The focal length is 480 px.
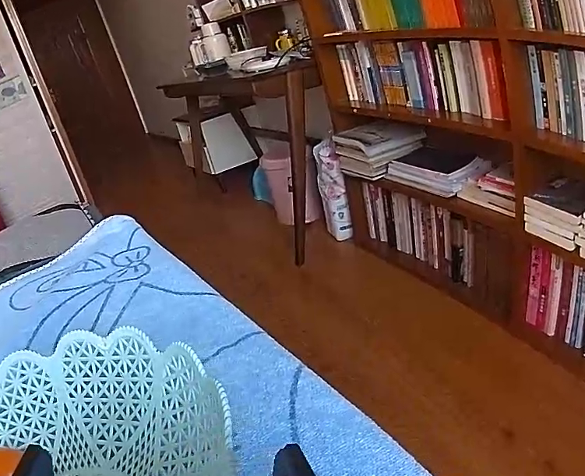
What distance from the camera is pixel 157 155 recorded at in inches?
170.47

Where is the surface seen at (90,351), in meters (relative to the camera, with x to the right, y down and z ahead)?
(-0.112, 0.062, 0.246)

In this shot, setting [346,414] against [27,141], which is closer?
[346,414]

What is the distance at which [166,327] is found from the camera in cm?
35.1

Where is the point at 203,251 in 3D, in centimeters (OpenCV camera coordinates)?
(-41.2, 6.3, 221.0)

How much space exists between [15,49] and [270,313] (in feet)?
8.803

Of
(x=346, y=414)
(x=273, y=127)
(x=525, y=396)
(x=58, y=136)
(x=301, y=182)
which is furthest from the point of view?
(x=58, y=136)

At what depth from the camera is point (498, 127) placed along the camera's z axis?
3.844 feet

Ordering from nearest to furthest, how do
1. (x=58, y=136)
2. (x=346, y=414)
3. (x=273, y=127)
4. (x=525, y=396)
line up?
(x=346, y=414)
(x=525, y=396)
(x=273, y=127)
(x=58, y=136)

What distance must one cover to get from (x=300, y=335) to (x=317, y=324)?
0.252 ft

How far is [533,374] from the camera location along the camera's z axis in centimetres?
116.6

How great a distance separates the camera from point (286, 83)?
1.681 meters

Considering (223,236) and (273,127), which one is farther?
(273,127)

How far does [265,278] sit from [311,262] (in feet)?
0.658

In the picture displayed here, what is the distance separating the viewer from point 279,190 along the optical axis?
2.262 m

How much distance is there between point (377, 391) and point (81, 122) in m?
4.852

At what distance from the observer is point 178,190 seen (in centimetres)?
318.3

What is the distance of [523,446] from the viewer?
3.167 ft

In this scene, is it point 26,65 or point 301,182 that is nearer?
point 301,182

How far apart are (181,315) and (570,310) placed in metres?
1.205

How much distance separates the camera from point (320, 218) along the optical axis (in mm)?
2194

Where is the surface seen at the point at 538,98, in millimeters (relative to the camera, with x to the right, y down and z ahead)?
(642, -372, 1074)

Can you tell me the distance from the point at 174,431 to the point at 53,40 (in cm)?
560.9
